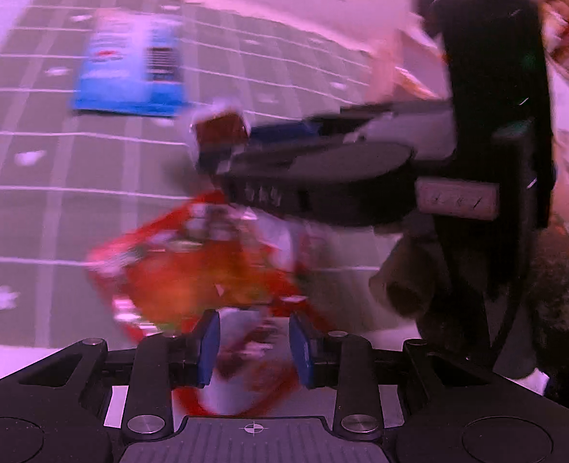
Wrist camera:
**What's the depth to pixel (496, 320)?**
The camera is 127mm from pixel (496, 320).

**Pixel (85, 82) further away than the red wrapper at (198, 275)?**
yes

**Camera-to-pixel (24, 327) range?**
147mm.

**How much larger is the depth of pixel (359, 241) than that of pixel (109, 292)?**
Around 106mm deeper.

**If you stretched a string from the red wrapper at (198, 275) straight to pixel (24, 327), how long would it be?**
~102mm

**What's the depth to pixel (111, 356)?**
It's 84mm away.

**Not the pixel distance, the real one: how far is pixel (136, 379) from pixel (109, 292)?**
Roughly 118mm.

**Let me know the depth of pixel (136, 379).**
About 72mm.

